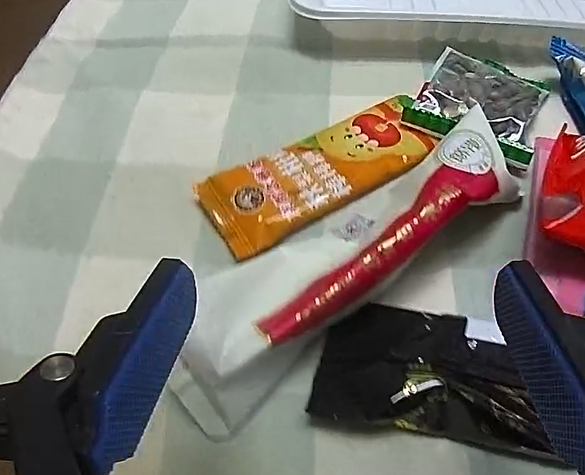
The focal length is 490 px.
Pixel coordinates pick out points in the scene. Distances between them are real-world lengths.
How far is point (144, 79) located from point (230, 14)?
3.42 inches

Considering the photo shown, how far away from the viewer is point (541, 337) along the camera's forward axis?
0.08 meters

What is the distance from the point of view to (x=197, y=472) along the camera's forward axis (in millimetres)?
173

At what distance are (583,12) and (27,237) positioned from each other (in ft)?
1.39

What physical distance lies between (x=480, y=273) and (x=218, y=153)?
14.5 cm

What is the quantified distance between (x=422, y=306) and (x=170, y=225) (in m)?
0.12

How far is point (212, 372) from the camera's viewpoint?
0.581ft

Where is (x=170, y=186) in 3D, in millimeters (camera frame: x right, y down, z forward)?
(-62, -24, 245)

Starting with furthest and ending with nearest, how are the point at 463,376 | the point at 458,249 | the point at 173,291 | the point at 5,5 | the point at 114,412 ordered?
the point at 5,5
the point at 458,249
the point at 463,376
the point at 173,291
the point at 114,412

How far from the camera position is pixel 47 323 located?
0.20 metres

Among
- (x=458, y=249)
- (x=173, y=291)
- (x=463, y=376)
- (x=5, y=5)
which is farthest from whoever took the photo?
(x=5, y=5)

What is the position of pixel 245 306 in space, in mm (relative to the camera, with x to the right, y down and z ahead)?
(-18, 27, 191)

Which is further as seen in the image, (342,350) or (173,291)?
(342,350)

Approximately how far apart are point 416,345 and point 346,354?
0.089 ft

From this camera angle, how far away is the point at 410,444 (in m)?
0.17

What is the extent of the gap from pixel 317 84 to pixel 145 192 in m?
0.12

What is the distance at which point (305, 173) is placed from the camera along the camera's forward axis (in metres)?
0.24

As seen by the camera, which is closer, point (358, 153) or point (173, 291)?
point (173, 291)

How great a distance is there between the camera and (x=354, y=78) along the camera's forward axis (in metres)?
0.28

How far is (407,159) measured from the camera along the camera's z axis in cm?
24.3

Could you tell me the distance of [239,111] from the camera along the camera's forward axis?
27.2cm

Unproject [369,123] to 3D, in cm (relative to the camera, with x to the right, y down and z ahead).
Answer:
(4.1, -6.1, 25.6)

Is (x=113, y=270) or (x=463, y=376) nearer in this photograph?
(x=463, y=376)
